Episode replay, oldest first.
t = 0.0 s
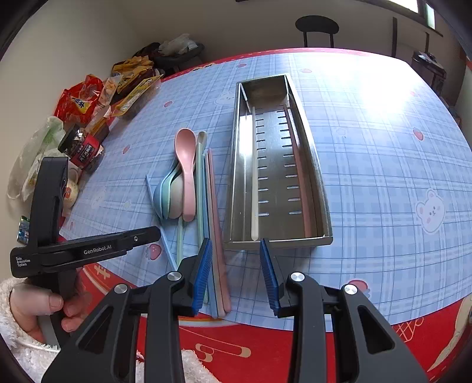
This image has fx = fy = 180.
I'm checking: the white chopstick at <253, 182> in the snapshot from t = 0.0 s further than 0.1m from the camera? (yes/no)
Yes
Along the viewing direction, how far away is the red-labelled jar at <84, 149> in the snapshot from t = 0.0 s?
0.353m
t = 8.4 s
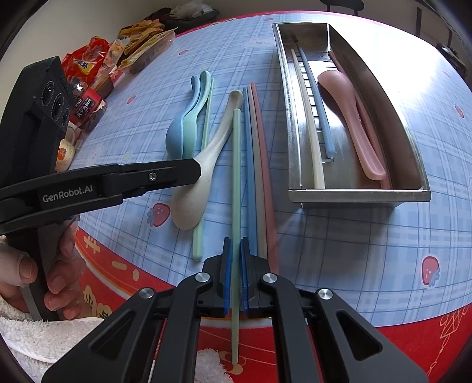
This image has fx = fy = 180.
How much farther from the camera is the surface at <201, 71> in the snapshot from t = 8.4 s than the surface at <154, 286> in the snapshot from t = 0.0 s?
0.172m
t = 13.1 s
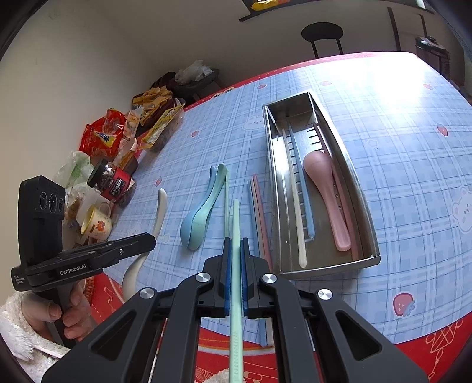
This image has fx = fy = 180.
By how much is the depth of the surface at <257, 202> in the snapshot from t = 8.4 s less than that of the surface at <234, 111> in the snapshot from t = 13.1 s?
0.286m
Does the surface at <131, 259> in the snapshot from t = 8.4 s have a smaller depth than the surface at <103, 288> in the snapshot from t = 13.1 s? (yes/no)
Yes
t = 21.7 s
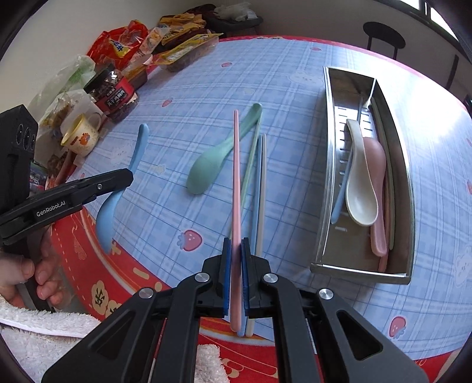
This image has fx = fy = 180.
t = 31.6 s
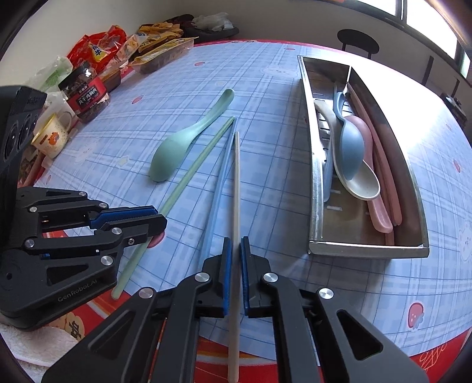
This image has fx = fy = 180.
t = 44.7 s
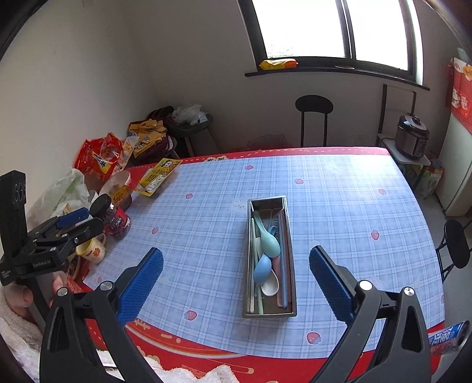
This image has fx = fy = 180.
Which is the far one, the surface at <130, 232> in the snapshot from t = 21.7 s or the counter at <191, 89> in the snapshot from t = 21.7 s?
The counter at <191, 89> in the snapshot from t = 21.7 s
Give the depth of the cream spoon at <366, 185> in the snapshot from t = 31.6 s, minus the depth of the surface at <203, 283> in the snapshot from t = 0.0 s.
0.033m
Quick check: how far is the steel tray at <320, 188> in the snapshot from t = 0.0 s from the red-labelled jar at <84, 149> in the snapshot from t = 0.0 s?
0.538m
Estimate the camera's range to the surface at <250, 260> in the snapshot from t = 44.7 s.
0.365m
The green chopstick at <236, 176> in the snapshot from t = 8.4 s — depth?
0.148m
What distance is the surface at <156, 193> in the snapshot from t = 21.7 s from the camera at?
0.230m
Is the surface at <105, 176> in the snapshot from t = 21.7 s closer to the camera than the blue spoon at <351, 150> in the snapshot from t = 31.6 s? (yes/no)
No
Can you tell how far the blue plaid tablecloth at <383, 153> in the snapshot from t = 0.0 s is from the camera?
0.184m
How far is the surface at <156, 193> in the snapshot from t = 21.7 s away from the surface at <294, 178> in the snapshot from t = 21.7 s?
0.177m
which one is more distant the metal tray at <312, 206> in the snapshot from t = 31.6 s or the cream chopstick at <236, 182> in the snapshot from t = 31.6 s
The cream chopstick
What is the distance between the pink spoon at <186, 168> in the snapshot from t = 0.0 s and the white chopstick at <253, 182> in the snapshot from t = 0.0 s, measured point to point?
0.097m
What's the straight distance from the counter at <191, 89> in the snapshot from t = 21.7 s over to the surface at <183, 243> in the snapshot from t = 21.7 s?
0.305m
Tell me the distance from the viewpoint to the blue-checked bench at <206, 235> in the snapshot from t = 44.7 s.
0.464m
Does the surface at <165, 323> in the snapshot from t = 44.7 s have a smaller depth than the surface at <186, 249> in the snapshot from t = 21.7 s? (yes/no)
No
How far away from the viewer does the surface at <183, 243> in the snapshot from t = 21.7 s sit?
0.191m
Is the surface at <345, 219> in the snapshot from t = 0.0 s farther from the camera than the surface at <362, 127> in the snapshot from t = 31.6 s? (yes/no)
Yes
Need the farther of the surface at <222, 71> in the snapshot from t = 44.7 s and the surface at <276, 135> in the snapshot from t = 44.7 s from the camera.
The surface at <276, 135> in the snapshot from t = 44.7 s
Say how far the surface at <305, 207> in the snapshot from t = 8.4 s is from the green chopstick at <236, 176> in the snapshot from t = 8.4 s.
0.060m
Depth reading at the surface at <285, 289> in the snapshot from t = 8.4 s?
0.071m
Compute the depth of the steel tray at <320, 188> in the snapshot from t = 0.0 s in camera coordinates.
0.155m
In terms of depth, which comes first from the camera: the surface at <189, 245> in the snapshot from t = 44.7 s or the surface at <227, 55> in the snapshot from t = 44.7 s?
The surface at <189, 245> in the snapshot from t = 44.7 s
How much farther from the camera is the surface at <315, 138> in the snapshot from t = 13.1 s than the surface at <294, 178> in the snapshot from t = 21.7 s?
0.065m
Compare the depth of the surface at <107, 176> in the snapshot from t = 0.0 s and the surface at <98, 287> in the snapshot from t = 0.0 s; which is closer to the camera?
The surface at <98, 287> in the snapshot from t = 0.0 s
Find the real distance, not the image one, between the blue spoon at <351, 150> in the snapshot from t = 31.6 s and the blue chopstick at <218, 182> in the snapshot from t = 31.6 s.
0.113m
